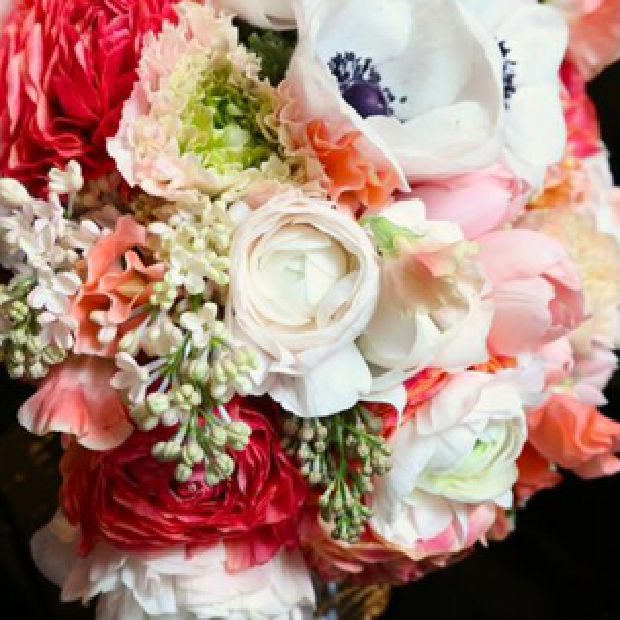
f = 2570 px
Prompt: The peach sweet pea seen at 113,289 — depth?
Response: 69.3 cm

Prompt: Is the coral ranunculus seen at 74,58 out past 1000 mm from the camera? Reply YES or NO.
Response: NO

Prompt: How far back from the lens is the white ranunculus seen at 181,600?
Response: 71.7 cm

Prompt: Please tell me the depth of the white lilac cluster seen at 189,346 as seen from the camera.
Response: 67.8 cm

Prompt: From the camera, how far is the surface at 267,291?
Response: 68.9 cm

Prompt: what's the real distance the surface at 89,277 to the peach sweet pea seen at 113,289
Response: 0.8 cm

